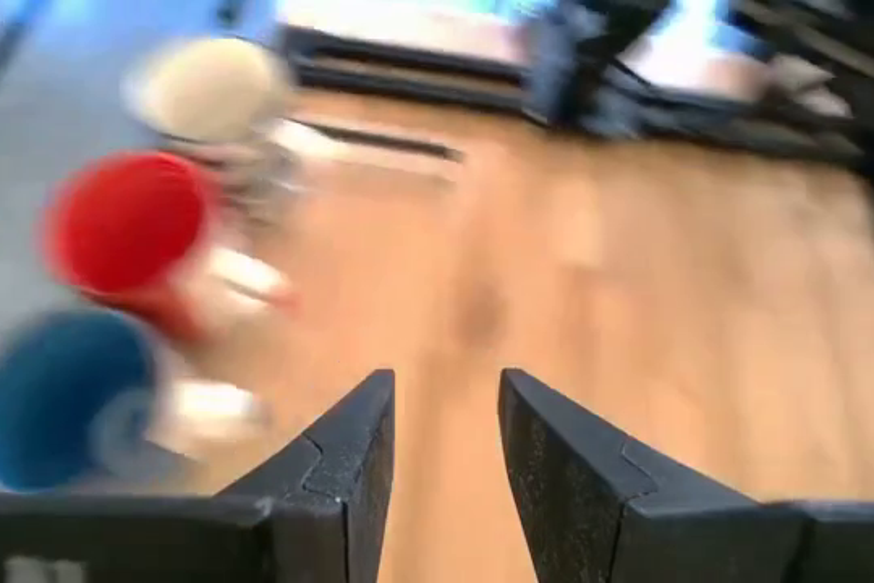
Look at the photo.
Input: From the camera's view, which side of the red mug at <130, 219>, right or left, is farther from the gripper?
Output: left
Input: To blur out the red mug at <130, 219> for privacy, which half of the image should I blur, left or right?
Output: left
Input: If the gripper's lateral error is its position minus the white mug at <211, 89>'s, with rightward positive in the camera view, is that error positive or negative?
Output: positive
